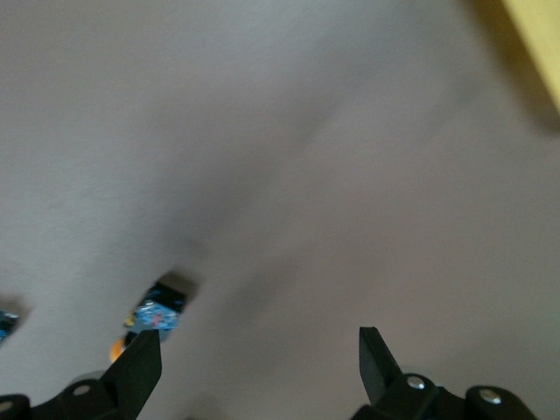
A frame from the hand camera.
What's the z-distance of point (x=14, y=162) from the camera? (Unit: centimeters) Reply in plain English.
The estimated depth of point (x=14, y=162) from the camera is 26.2 centimeters.
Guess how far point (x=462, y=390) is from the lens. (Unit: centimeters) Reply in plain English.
In this image, the depth of point (x=462, y=390) is roughly 41.2 centimeters.
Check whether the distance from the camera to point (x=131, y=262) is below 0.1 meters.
no
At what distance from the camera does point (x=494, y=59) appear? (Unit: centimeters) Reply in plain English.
The range from the camera to point (x=494, y=59) is 25.7 centimeters.
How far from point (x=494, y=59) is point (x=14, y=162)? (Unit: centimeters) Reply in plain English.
Point (x=14, y=162) and point (x=494, y=59) sit about 38.1 centimeters from each other.
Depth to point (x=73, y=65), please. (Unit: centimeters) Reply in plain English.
Point (x=73, y=65) is at a depth of 23.8 centimeters.
